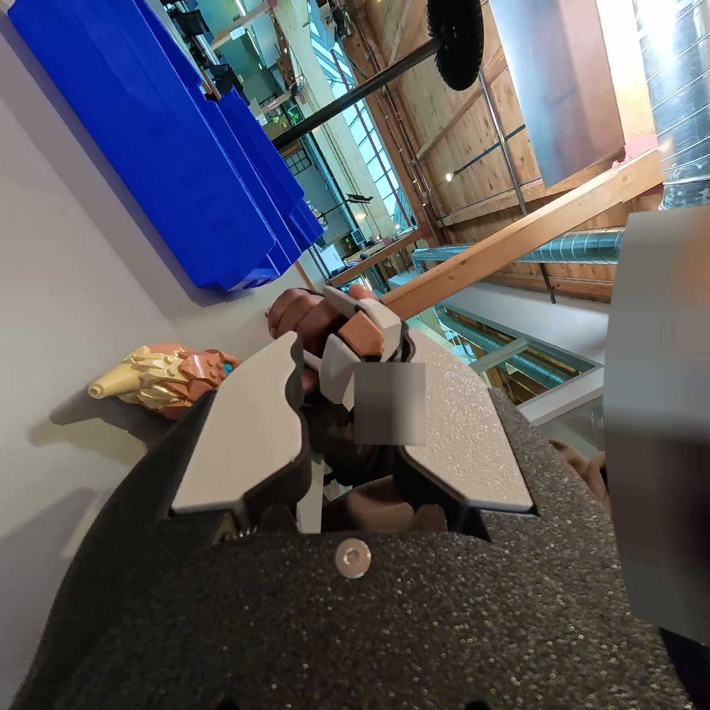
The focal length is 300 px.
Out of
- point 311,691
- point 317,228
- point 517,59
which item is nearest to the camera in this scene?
point 311,691

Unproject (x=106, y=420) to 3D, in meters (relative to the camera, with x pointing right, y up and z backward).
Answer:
(-0.132, -0.035, -0.158)

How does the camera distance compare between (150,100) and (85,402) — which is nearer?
(85,402)

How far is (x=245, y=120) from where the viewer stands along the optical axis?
62.7 centimetres

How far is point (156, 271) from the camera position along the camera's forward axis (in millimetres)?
270

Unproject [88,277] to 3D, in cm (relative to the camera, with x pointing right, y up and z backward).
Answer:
(-17.4, 5.1, -19.5)

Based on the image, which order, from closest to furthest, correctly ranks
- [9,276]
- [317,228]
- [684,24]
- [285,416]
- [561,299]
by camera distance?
[285,416]
[9,276]
[317,228]
[684,24]
[561,299]

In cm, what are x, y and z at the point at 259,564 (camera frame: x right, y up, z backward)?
(-1.6, -3.4, -4.9)

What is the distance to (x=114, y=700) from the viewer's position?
3.7cm

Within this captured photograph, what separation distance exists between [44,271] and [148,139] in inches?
7.69

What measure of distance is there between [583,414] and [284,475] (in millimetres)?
2846

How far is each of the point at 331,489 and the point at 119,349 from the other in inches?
24.45

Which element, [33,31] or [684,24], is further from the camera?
[684,24]

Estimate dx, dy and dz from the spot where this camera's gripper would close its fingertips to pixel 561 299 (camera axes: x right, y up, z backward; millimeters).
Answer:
(2424, 639, -3351)

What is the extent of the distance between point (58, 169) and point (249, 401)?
10.83 inches

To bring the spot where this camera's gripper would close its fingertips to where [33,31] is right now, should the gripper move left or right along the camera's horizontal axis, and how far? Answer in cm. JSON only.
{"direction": "left", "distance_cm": 27.8}

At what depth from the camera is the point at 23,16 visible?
10.08 inches

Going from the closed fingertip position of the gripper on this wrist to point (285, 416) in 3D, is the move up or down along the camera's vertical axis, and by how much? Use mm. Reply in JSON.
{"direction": "down", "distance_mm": 26}

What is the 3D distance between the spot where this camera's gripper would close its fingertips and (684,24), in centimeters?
213.6

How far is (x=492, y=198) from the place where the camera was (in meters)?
4.109

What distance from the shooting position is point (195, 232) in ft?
1.005

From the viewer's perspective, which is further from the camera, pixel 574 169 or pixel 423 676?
pixel 574 169

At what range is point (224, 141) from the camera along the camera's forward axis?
1.491ft

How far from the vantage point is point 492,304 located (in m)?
4.347

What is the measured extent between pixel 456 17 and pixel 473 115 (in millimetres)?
3284

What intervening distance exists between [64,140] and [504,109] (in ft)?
14.503

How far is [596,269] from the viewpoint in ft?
10.401
